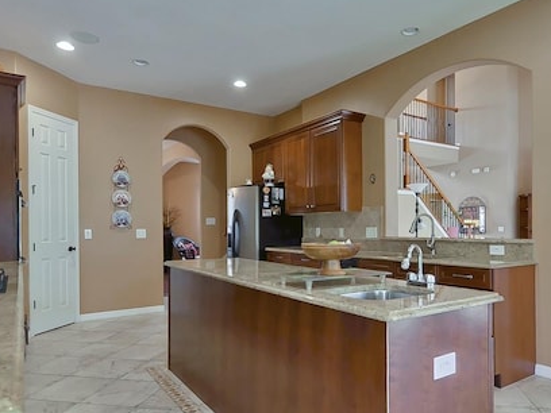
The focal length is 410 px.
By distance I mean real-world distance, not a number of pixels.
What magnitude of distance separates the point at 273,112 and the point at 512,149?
542cm

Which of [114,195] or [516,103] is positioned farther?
[516,103]

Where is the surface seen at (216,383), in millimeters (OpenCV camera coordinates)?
(-374, 1147, 2654)

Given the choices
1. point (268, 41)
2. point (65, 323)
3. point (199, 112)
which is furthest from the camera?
point (199, 112)

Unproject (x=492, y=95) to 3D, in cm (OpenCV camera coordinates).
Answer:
(469, -240, 876)

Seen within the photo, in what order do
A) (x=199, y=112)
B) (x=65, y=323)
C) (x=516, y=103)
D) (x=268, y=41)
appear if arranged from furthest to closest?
(x=516, y=103)
(x=199, y=112)
(x=65, y=323)
(x=268, y=41)

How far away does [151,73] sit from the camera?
503cm

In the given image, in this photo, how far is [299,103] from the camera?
20.3 ft

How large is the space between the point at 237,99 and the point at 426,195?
3.64 metres

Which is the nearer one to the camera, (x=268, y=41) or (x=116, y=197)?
(x=268, y=41)

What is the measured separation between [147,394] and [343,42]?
140 inches

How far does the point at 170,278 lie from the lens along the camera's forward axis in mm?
3404

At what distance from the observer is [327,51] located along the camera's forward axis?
14.3 feet

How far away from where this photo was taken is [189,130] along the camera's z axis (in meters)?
7.20

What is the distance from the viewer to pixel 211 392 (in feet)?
8.93

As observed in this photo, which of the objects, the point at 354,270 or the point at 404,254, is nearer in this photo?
the point at 354,270

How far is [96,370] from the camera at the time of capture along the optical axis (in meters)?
3.50

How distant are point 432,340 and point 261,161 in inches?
197

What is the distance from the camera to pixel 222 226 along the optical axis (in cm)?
728

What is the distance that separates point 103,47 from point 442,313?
4119 millimetres

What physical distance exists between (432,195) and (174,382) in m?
5.62

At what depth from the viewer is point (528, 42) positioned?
10.7 ft

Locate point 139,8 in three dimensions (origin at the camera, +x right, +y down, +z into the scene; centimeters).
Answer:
(-110, -161, 352)
